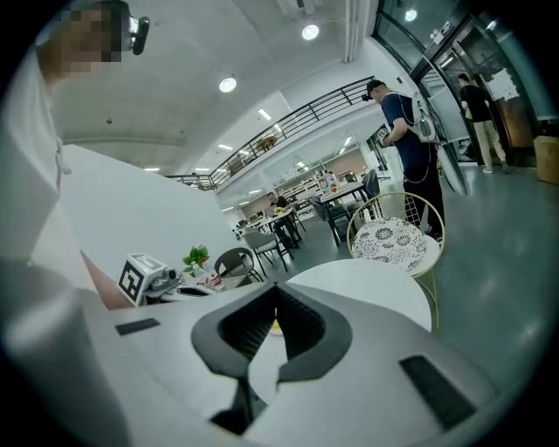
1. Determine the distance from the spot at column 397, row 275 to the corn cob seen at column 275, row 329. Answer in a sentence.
The corn cob seen at column 275, row 329 lies at a distance from the spot at column 397, row 275 of about 37.1cm.
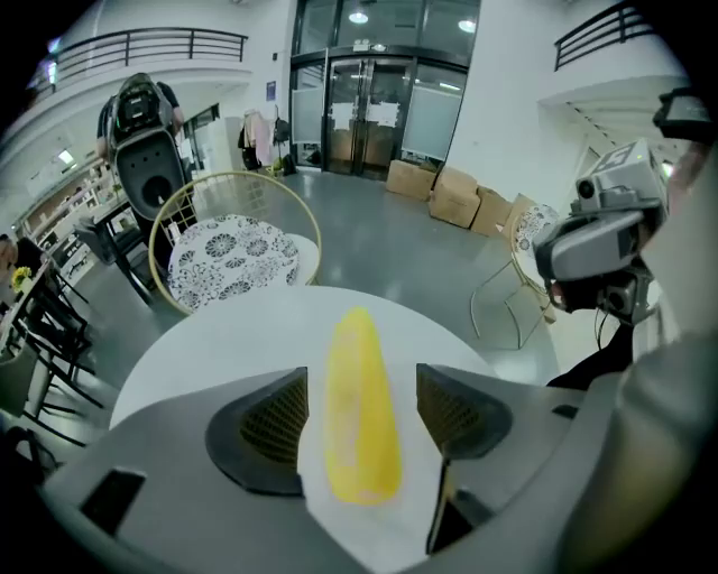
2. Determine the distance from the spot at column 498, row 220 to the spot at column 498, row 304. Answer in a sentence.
The spot at column 498, row 304 lies at a distance from the spot at column 498, row 220 of about 164.0cm.
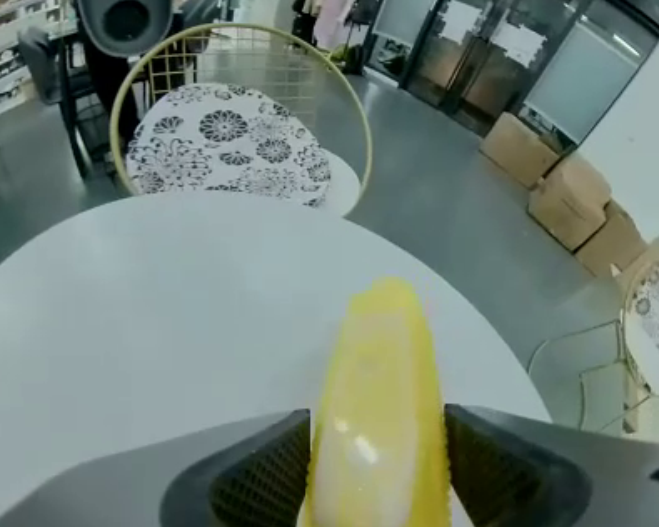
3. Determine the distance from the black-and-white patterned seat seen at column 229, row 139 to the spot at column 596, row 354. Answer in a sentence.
The spot at column 596, row 354 lies at a distance from the black-and-white patterned seat seen at column 229, row 139 of about 226.2cm.
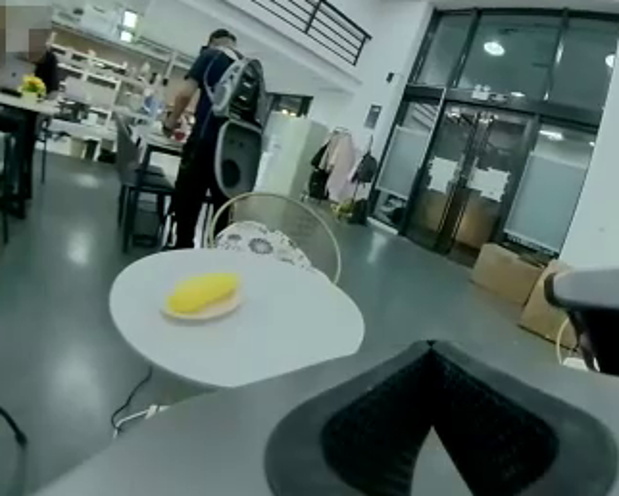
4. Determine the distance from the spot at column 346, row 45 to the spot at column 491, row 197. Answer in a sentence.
The spot at column 491, row 197 lies at a distance from the spot at column 346, row 45 of about 403.6cm.
